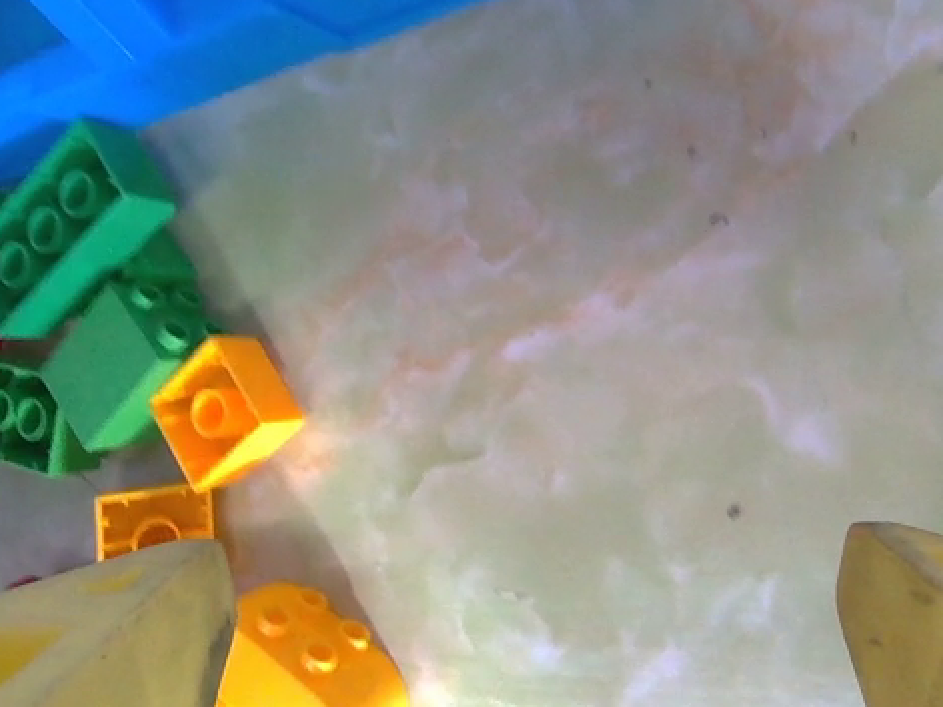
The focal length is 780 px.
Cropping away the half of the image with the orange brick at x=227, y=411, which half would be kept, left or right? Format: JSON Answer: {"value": "right"}
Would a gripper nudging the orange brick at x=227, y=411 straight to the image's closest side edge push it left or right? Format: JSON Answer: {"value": "left"}
